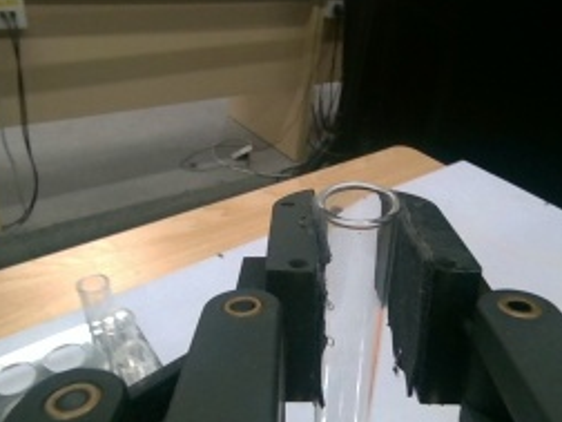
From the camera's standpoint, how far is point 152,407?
0.229 feet

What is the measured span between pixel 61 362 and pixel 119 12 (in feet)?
4.60

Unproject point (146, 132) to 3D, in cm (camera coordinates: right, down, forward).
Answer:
(-61.4, -35.6, 225.2)

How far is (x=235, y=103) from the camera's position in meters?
2.38

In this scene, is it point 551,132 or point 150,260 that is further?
point 551,132

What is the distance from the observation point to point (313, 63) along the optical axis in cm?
188.0

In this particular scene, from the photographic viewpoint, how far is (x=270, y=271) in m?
0.08

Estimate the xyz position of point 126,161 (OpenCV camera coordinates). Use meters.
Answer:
(-0.629, -0.199, 2.005)

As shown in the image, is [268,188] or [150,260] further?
[268,188]

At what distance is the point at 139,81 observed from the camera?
1577mm

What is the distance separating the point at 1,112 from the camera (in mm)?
1382

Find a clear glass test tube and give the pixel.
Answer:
(349, 293)

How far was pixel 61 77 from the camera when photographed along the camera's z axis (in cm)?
143.3

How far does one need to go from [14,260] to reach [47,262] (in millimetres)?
1157

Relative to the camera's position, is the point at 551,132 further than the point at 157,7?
No

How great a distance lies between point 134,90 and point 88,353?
1463 mm

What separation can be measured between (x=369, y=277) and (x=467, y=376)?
0.088 feet

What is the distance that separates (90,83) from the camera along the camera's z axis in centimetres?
149.2
